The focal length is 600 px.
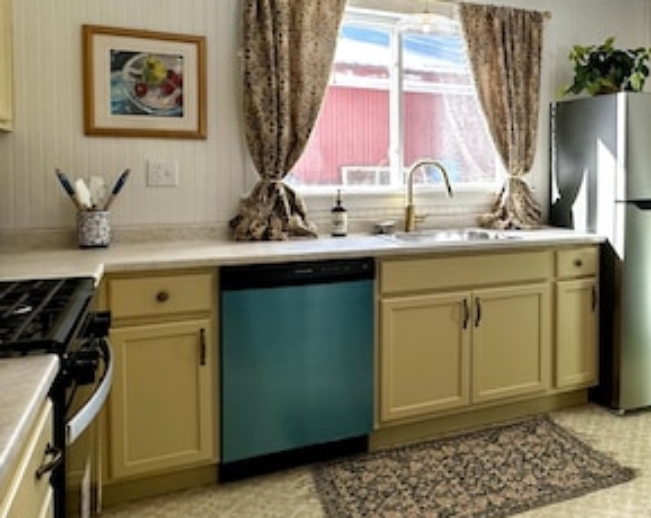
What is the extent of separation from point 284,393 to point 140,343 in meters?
0.59

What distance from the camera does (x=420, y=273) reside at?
2.75 meters

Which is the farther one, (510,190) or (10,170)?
(510,190)

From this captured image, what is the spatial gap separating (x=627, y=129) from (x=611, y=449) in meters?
1.55

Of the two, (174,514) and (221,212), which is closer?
(174,514)

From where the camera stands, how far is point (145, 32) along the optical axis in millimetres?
2931

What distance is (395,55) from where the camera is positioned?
334 cm

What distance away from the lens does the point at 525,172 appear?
348cm

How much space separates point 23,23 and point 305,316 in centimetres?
175

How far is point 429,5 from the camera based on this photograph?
328 cm

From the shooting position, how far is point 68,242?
2957 mm

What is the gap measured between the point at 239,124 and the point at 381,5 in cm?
104

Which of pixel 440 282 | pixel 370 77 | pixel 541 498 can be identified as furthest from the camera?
pixel 370 77

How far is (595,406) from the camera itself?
10.4 feet

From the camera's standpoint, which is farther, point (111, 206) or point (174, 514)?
point (111, 206)

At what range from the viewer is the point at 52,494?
60.9 inches

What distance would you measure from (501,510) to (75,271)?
1.75 m

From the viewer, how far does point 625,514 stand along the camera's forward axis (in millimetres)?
2177

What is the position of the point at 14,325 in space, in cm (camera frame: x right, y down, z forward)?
(-67, 13, 161)

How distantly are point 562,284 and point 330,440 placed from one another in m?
1.35

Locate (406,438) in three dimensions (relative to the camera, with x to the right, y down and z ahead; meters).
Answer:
(0.42, 0.82, 2.93)

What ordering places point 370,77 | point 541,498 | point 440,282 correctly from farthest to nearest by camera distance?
point 370,77 > point 440,282 > point 541,498

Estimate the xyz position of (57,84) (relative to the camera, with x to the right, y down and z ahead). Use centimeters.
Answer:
(-112, -79, 292)
